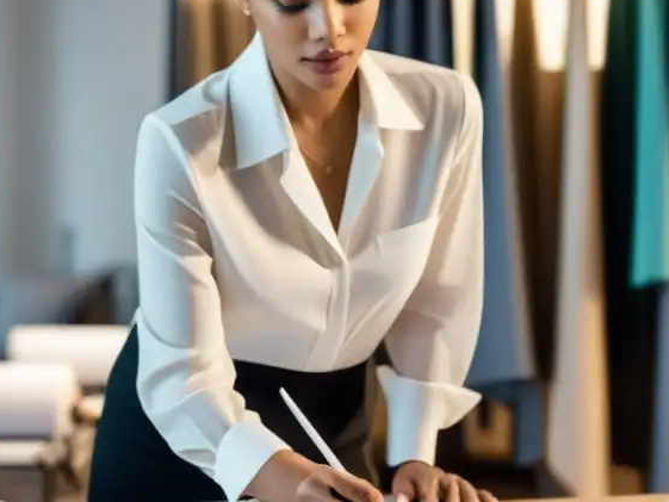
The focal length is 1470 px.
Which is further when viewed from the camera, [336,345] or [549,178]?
[549,178]

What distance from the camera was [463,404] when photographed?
1.33 m

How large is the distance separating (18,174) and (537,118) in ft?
8.76

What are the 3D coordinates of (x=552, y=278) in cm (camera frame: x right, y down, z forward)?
(46, 6, 310)

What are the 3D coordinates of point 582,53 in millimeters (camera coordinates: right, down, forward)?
(493, -394, 2904)

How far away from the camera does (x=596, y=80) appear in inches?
121

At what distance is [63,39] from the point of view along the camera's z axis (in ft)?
17.3

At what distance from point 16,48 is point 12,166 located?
420 mm

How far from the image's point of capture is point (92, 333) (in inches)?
111

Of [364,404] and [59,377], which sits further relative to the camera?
[59,377]

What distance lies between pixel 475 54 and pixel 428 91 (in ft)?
5.88

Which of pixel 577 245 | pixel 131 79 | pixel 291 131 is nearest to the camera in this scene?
pixel 291 131

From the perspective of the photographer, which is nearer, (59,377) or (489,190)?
(59,377)

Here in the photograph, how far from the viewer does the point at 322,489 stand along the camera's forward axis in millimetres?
1045

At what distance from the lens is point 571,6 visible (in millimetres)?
2912

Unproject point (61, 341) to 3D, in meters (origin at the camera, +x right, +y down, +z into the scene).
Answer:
(-0.52, 0.17, 2.80)

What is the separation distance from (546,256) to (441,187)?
1.89 metres

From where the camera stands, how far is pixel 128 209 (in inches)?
206

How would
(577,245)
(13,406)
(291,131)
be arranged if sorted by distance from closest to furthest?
(291,131)
(13,406)
(577,245)

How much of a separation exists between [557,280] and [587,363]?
19cm

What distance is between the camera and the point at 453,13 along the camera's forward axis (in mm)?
3156

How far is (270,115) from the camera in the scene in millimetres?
1191

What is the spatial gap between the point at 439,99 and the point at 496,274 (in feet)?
5.58
